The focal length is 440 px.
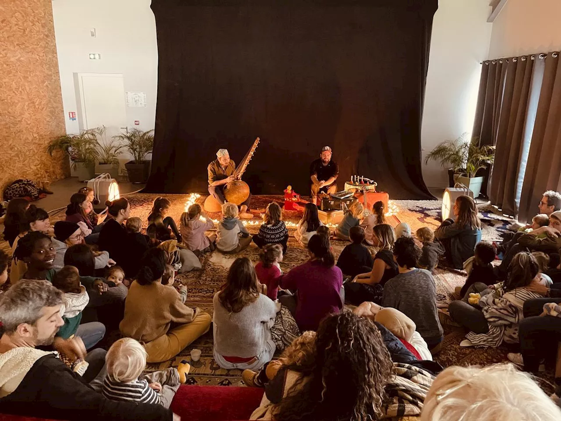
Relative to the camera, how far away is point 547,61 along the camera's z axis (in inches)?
222

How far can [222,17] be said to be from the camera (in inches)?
287

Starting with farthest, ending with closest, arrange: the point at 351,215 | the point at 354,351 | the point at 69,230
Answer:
the point at 351,215, the point at 69,230, the point at 354,351

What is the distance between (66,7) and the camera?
303 inches

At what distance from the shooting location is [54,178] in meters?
8.22

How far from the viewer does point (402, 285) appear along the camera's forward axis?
9.61 feet

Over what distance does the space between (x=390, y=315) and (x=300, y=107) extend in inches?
234

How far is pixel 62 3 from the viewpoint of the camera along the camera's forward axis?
770cm

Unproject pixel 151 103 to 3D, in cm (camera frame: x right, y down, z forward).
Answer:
(-236, -196, 801)

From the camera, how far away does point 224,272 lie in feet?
14.9

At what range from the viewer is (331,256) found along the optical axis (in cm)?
311

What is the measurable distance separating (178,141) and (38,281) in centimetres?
601

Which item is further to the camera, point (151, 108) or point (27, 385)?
point (151, 108)

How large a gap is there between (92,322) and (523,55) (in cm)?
660

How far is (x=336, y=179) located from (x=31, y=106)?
17.5 ft

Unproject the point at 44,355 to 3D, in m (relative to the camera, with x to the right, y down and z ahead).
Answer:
(-0.91, 0.56, 1.68)

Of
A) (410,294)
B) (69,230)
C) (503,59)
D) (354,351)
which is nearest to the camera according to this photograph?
(354,351)

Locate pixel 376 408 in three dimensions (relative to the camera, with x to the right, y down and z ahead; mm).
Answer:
(307, 635, 1399)

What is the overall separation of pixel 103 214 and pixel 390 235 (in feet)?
11.3

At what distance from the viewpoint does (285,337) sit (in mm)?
3039

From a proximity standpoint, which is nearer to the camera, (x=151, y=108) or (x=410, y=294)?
(x=410, y=294)

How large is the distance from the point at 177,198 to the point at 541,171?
5.50m

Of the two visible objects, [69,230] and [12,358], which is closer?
[12,358]
